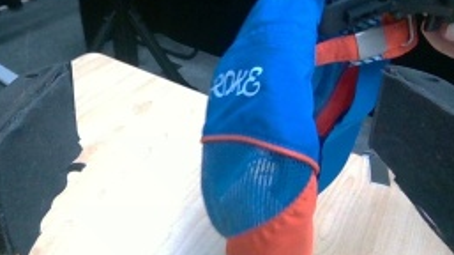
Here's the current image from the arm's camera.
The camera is 33.9 centimeters above the work surface.
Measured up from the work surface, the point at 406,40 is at 24.6 centimeters.
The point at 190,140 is 0.0 centimeters above the work surface.
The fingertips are 27.5 centimeters off the work surface.
